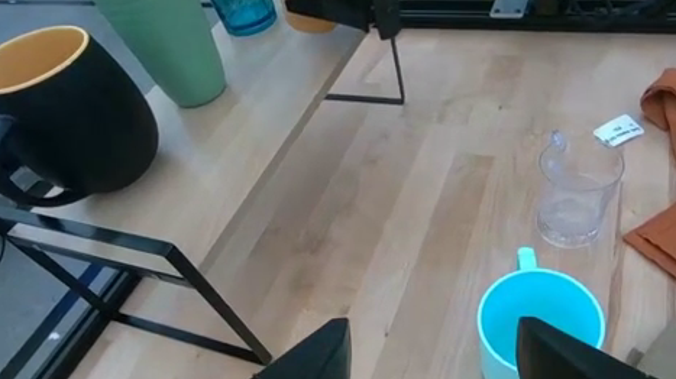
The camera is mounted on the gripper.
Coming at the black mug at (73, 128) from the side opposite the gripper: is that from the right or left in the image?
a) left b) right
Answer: a) left
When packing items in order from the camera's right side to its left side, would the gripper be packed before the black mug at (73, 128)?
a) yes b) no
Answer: a) yes
